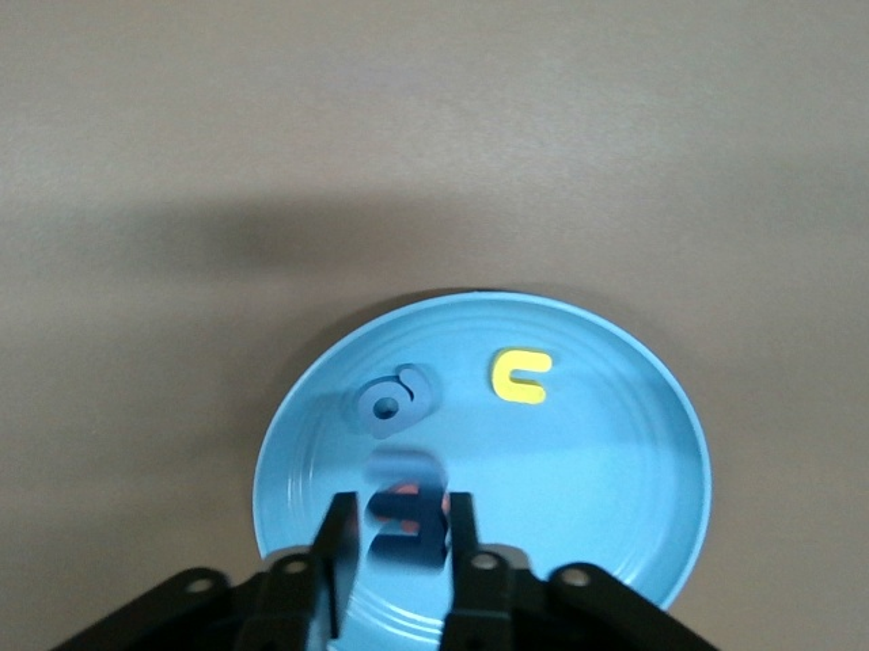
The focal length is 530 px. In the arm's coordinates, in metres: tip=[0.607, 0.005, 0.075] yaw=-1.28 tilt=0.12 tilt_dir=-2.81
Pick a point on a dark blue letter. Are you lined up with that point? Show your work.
Dark blue letter: pixel (405, 525)
Spot straight below the gripper: (410, 431)
Error right in the image ≈ -0.004 m
Error up in the image ≈ -0.044 m
Image right, in the arm's axes = (cos(yaw), sin(yaw)) = (cos(-1.28), sin(-1.28)) = (0.287, -0.958)
Image up, in the arm's axes = (-sin(yaw), cos(yaw)) = (0.958, 0.287)
Move = error right × image right + error up × image up = -0.004 × (0.287, -0.958) + (-0.044) × (0.958, 0.287) = (-0.043, -0.009) m
Goal = tip + move = (0.607, 0.005) + (-0.043, -0.009) = (0.564, -0.004) m
Length of the move = √((-0.043)² + (-0.009)²) = 0.044 m
Lined up (within 0.02 m)? 0.044 ≥ 0.02, so no
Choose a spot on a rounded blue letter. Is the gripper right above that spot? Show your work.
Rounded blue letter: pixel (391, 399)
Spot straight below the gripper: (410, 431)
Error right in the image ≈ -0.009 m
Error up in the image ≈ 0.013 m
Image right, in the arm's axes = (cos(yaw), sin(yaw)) = (cos(-1.28), sin(-1.28)) = (0.287, -0.958)
Image up, in the arm's axes = (-sin(yaw), cos(yaw)) = (0.958, 0.287)
Move = error right × image right + error up × image up = -0.009 × (0.287, -0.958) + 0.013 × (0.958, 0.287) = (0.010, 0.012) m
Goal = tip + move = (0.607, 0.005) + (0.010, 0.012) = (0.617, 0.017) m
Length of the move = √(0.010² + 0.012²) = 0.016 m
Lined up (within 0.02 m)? 0.016 < 0.02, so yes
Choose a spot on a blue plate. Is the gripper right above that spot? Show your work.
Blue plate: pixel (611, 449)
Spot straight below the gripper: (410, 431)
Error right in the image ≈ 0.091 m
Error up in the image ≈ -0.015 m
Image right, in the arm's axes = (cos(yaw), sin(yaw)) = (cos(-1.28), sin(-1.28)) = (0.287, -0.958)
Image up, in the arm's axes = (-sin(yaw), cos(yaw)) = (0.958, 0.287)
Move = error right × image right + error up × image up = 0.091 × (0.287, -0.958) + (-0.015) × (0.958, 0.287) = (0.012, -0.091) m
Goal = tip + move = (0.607, 0.005) + (0.012, -0.091) = (0.619, -0.086) m
Length of the move = √(0.012² + (-0.091)²) = 0.092 m
Lined up (within 0.02 m)? 0.092 ≥ 0.02, so no
